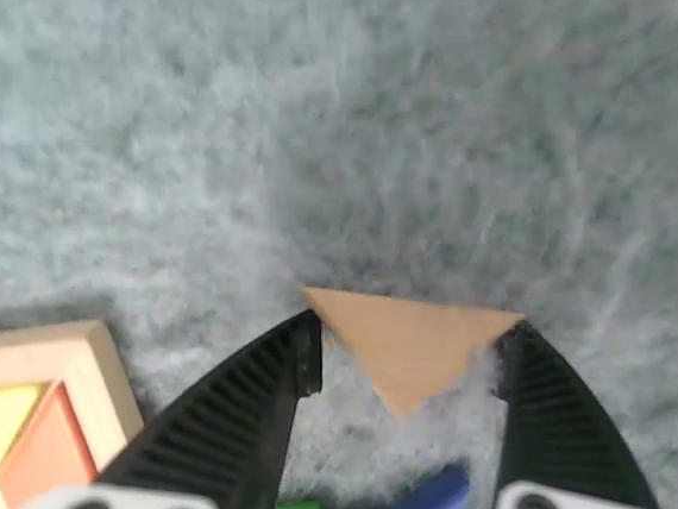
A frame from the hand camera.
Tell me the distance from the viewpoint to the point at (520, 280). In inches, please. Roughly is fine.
5 inches, roughly.
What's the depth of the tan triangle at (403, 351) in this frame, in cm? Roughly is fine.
The tan triangle at (403, 351) sits about 12 centimetres away.
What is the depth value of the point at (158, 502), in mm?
Maybe 74 millimetres.
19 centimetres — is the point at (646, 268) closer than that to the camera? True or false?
True.
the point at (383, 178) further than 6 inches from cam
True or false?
False.
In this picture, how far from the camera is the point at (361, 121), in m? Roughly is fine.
Its depth is about 0.11 metres.
